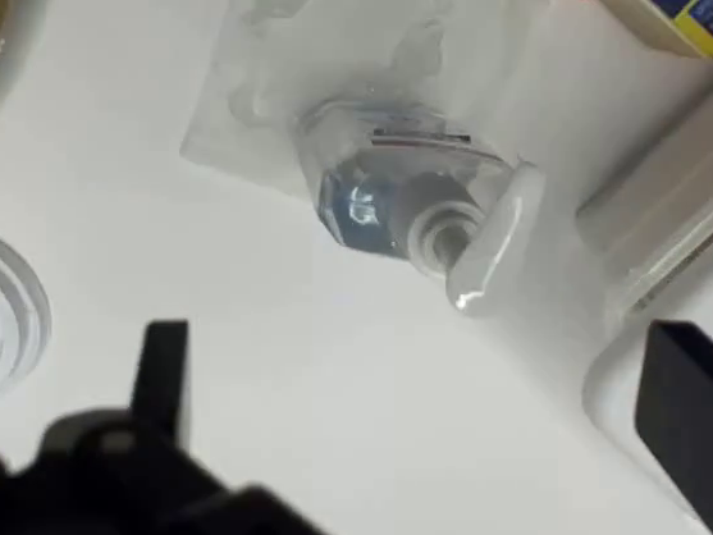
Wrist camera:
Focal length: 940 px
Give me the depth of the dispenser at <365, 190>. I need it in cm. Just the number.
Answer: 30.1
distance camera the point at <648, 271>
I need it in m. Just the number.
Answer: 0.328
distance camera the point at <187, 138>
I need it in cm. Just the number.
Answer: 39.9
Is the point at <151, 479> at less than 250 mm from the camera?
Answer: Yes.
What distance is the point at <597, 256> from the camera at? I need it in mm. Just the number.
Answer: 377
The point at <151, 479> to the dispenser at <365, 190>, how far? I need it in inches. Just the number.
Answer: 7.9
